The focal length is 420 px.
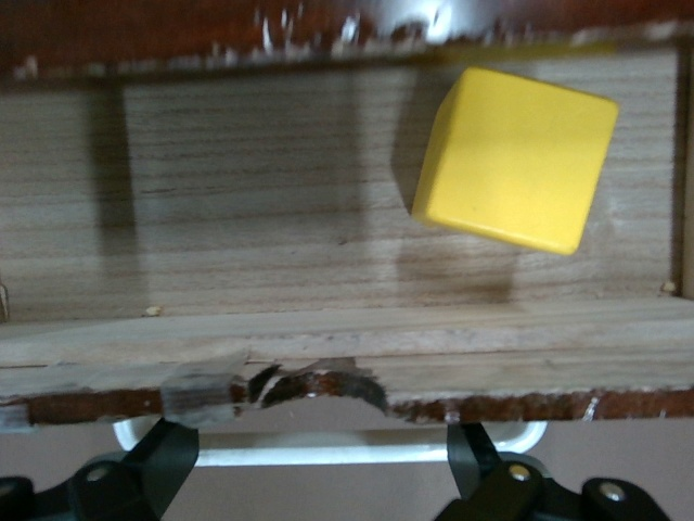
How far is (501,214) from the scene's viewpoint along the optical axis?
145 mm

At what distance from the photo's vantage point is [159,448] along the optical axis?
0.119 meters

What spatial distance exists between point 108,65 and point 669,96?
0.202 meters

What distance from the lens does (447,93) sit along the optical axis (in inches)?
6.60

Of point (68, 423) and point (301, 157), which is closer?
point (68, 423)

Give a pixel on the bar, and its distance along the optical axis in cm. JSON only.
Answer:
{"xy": [326, 447], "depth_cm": 18.3}

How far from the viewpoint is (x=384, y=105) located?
17.6cm

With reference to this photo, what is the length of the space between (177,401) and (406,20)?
0.342 ft

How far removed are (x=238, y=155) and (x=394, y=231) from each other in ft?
0.245

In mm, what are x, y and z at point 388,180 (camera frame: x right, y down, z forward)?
(16, -36, 180)

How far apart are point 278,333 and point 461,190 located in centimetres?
8.0

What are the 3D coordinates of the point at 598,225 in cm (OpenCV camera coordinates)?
(10.6, -1.7, 17.8)

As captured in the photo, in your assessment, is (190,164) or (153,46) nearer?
(153,46)

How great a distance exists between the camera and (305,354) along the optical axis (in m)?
0.128

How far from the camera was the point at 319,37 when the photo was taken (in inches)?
3.67

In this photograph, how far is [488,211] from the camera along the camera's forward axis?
0.475 ft

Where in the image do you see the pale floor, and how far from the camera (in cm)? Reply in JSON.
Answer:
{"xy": [272, 217], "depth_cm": 18.3}

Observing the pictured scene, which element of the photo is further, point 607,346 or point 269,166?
point 269,166

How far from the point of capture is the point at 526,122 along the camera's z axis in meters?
0.142
